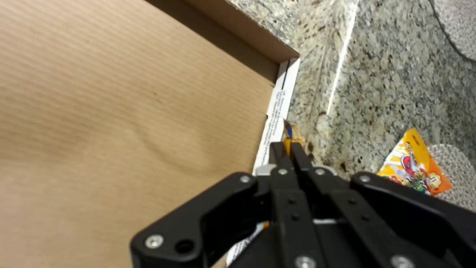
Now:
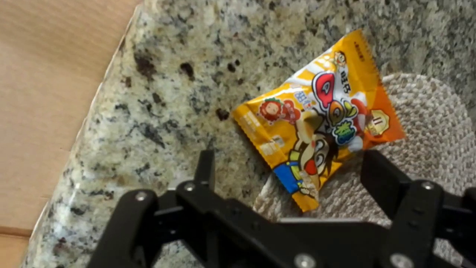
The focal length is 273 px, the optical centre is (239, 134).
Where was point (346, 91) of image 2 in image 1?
[415, 164]
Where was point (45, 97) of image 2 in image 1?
hidden
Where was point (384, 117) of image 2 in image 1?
[436, 176]
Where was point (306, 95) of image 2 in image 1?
[401, 171]
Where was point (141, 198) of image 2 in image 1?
on the gripper
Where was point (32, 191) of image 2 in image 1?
hidden
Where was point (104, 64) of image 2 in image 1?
[249, 161]
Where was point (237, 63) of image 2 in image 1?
[361, 157]
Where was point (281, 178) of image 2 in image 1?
hidden
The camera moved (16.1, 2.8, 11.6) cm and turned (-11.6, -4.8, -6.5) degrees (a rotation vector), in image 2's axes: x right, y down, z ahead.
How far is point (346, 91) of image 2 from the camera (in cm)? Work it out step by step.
Match in image 1: (415, 164)
Lens distortion: small
Without the rotation = (415, 164) rotated by (11.6, 4.8, 6.5) degrees = (446, 131)
Shift in x = 446 - 346 = 100 px
Pixels from centre = 446 - 239 = 207 px
Depth = (focal length × move right - pixels from centre × move ahead) / shift = (273 × 16.1 - 207 × 11.6) / 100 = (4395.3 - 2401.2) / 100 = 1994.1 / 100 = 19.9 cm
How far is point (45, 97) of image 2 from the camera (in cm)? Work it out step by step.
Match in image 1: hidden, so can't triangulate
Estimated depth ≈ 22.2 cm
